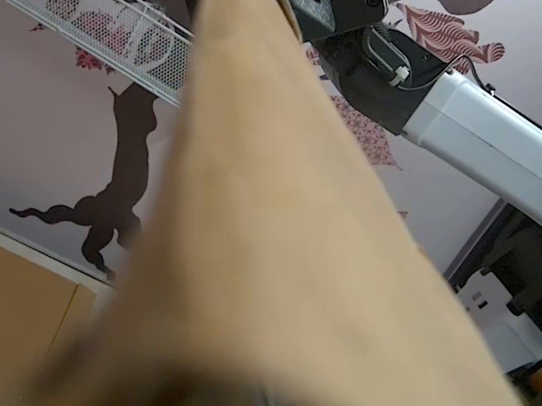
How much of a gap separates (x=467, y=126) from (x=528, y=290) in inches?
6.06

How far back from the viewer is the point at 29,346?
57.9 cm

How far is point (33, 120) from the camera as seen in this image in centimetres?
69.0

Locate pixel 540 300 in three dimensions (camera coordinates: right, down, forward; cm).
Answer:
(20.4, 6.5, 45.9)

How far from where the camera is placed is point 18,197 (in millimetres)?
736

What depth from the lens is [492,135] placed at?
39.5 cm

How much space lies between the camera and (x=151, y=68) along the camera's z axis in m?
0.67

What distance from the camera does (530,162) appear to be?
40.6 cm

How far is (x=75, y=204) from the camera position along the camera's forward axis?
753mm

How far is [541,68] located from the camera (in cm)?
73.4

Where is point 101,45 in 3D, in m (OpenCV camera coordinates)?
(-0.221, -0.191, 0.648)

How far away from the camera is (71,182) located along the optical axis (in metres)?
0.74

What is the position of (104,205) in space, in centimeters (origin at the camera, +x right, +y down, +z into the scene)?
(-24.4, 0.2, 75.9)
